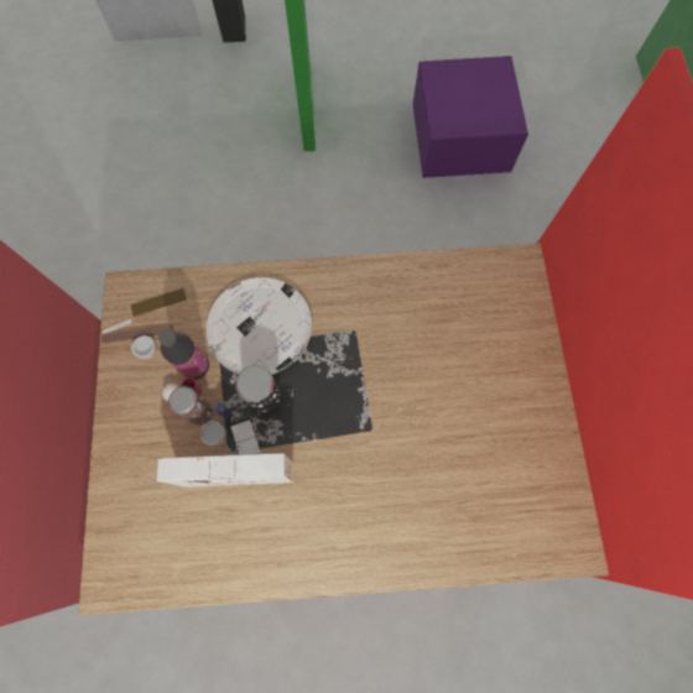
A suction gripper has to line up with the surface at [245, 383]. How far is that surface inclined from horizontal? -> 0 deg
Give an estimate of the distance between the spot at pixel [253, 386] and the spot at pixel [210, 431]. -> 16.2 cm
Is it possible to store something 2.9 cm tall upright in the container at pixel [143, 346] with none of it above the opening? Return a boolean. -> false
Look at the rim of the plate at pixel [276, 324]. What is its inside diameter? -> 23.0 cm
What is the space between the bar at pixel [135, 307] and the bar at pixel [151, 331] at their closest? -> 3.7 cm
